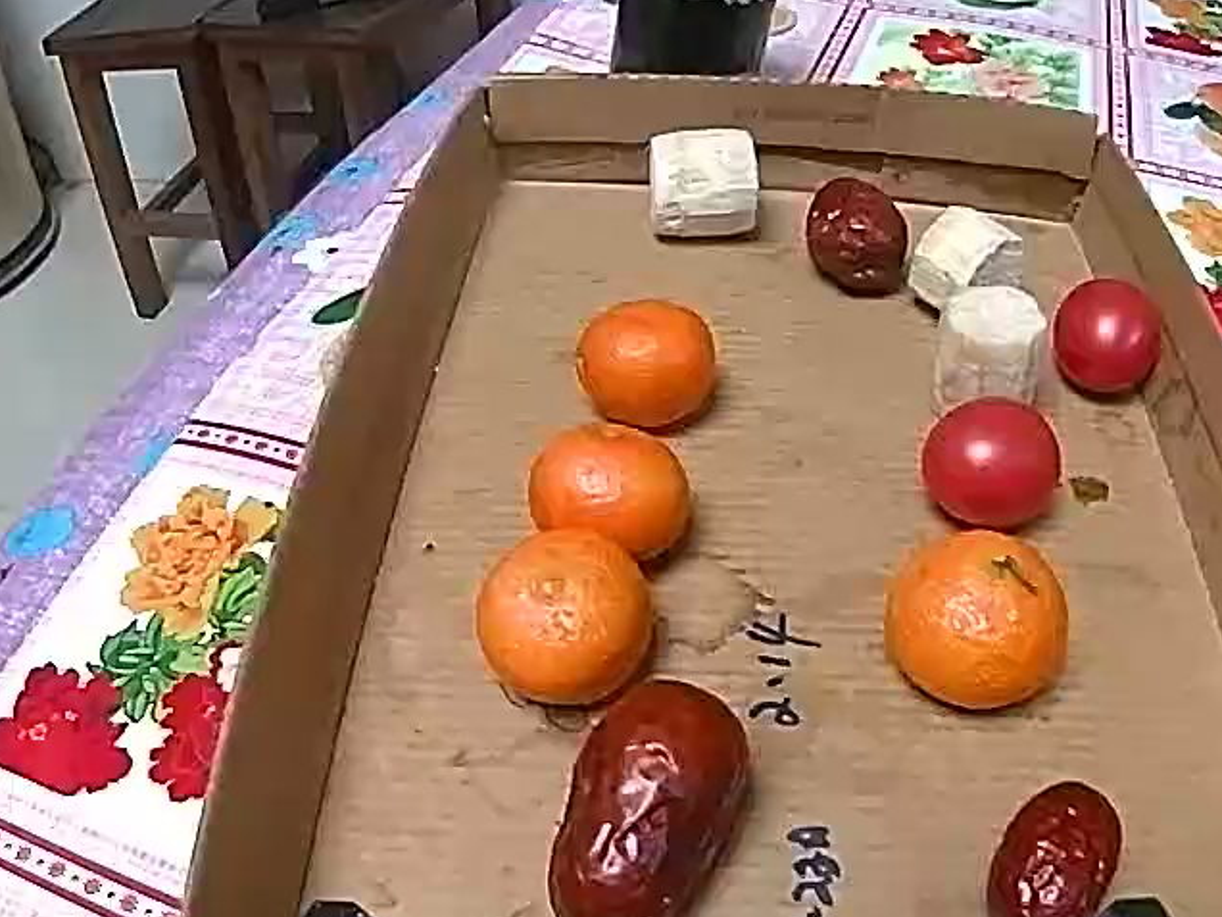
distance camera to the shallow cardboard box @ (381,775):
223mm.
distance camera to the date @ (658,785):
195mm.
distance camera to the orange @ (562,619):
217mm.
the orange @ (562,619) physical width:
34mm.
